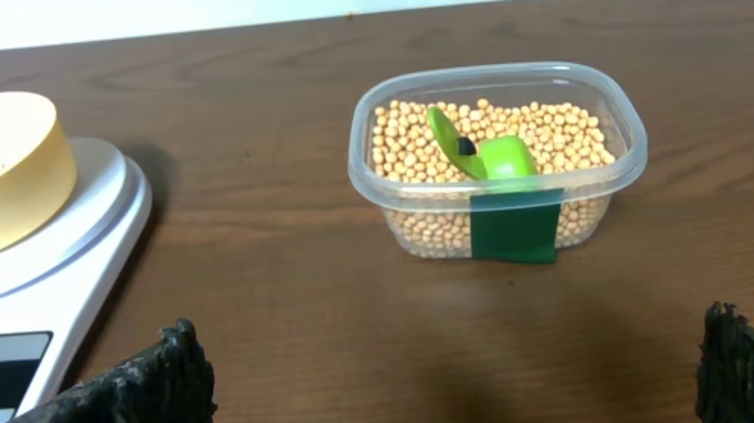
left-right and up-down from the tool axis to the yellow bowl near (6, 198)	23 cm to the left; 4 cm down
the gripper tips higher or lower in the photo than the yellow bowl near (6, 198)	lower
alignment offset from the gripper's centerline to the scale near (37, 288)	23 cm to the left; 9 cm down
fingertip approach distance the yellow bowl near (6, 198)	16 cm
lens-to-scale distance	28 cm
